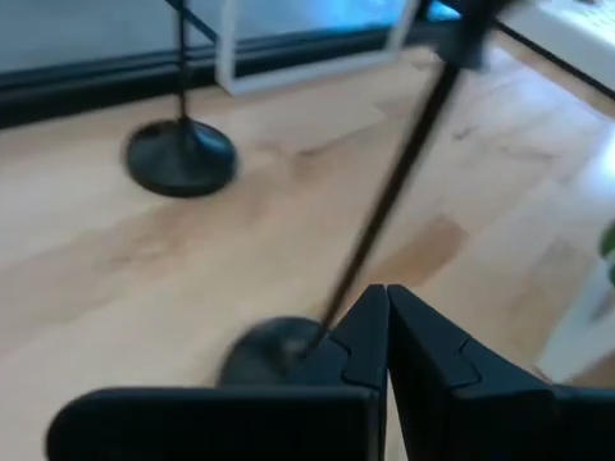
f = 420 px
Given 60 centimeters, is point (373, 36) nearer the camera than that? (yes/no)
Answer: yes
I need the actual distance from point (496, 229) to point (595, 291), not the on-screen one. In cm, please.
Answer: 8.2 centimeters
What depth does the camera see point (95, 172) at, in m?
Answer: 0.264 meters
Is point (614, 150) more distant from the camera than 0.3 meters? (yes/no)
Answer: yes
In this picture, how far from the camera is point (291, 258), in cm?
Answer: 25.3 centimeters
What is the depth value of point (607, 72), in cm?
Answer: 14.9 centimeters
